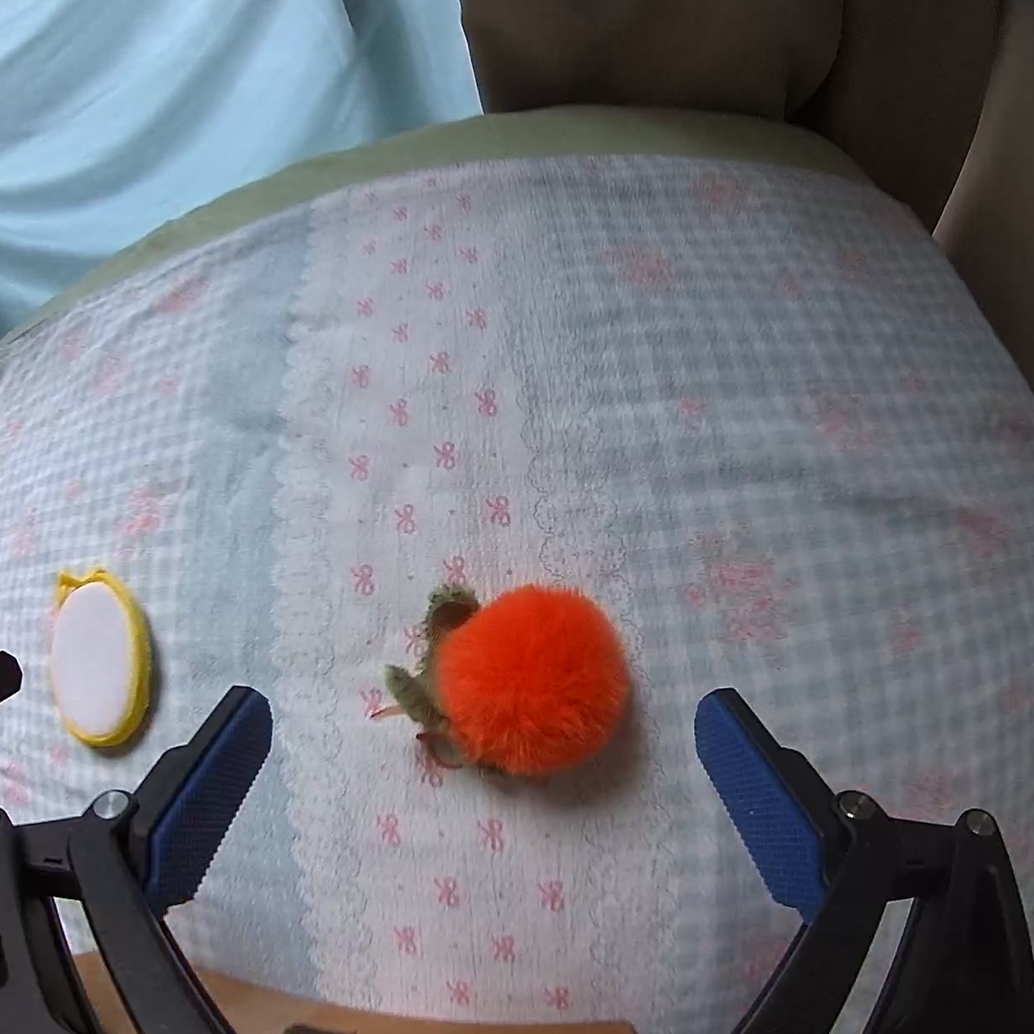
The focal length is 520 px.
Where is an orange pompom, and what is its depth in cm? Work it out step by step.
Location: (531, 679)
Opposite edges: (445, 709), (622, 650)
Size in pixels = √((622 − 445)² + (709 − 650)²) = 187 px
Real size ≈ 6.7 cm
Distance from the camera = focal length × real size / size in pixels = 520 × 6.7 / 187 = 18.6 cm
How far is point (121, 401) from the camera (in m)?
0.328
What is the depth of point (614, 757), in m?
0.206
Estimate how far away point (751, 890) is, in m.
0.172
